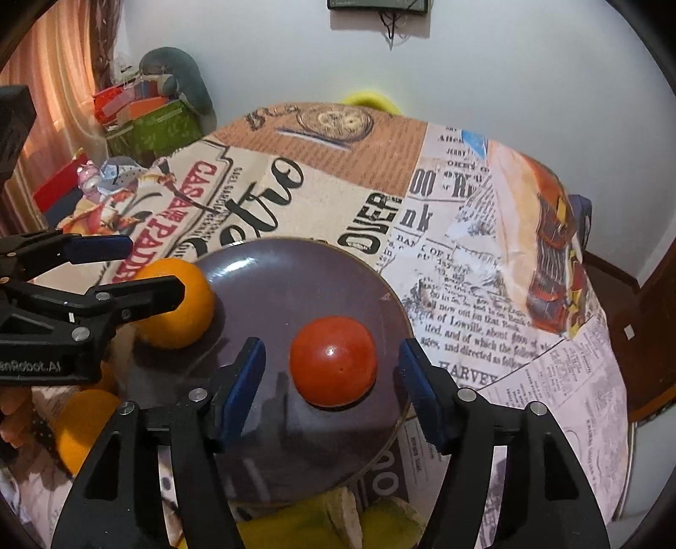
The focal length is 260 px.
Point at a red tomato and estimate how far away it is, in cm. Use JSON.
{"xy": [332, 357], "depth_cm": 12.1}
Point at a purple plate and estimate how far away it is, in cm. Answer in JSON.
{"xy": [294, 450], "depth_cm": 12.3}
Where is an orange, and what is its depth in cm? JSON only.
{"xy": [177, 328], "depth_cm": 13.8}
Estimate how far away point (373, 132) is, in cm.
37.9
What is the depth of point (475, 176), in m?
0.303
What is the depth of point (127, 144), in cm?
92.8
